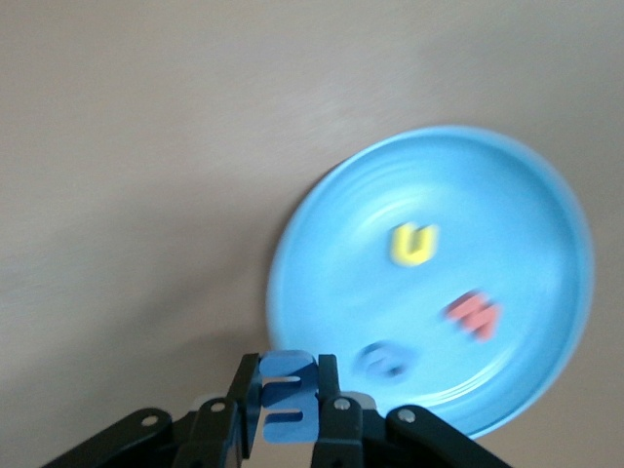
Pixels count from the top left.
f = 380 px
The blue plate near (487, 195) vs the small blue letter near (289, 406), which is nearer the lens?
small blue letter

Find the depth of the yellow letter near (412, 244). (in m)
0.234

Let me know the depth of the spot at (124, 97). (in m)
0.210

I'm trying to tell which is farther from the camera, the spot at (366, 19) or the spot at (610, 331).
spot at (610, 331)

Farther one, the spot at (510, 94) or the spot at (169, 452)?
spot at (510, 94)

